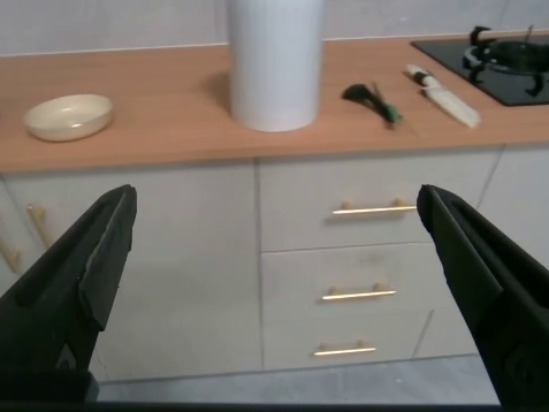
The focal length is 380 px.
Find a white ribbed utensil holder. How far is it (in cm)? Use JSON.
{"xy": [276, 61], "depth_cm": 49.0}
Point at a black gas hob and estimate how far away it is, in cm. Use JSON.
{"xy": [530, 55], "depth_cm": 76.2}
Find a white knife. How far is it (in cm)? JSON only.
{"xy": [442, 94], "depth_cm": 62.6}
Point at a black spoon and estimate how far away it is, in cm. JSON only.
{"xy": [363, 96], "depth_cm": 62.0}
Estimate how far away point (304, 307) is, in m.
0.760
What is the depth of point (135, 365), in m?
0.889
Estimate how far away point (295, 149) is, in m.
0.523
